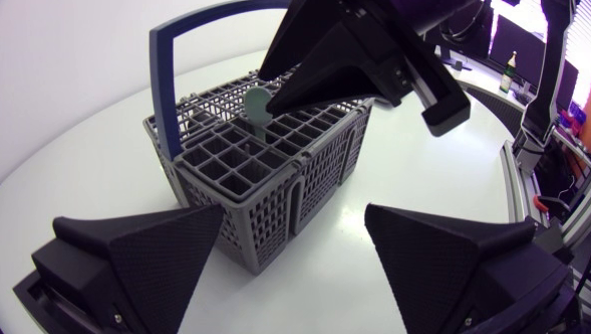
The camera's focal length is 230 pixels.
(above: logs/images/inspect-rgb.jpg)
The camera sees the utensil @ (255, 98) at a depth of 162mm.
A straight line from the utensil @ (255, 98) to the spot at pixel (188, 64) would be 611mm long.
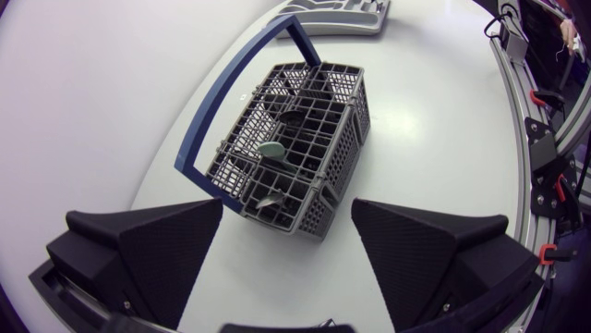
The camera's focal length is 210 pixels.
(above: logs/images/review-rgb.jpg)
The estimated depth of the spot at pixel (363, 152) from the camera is 315mm.
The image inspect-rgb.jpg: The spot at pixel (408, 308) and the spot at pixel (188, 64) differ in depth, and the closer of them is the spot at pixel (408, 308).
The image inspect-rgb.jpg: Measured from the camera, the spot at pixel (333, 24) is 138mm away.
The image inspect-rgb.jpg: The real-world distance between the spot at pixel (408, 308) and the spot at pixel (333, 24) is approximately 171mm.
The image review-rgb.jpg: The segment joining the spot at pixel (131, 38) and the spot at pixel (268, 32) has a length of 548mm.
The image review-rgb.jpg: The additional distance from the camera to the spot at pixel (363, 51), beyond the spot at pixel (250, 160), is 180mm.
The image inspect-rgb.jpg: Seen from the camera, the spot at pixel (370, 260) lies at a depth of 221mm.
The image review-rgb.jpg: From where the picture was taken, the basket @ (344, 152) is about 247mm away.
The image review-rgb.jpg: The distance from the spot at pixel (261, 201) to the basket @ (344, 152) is 113mm.
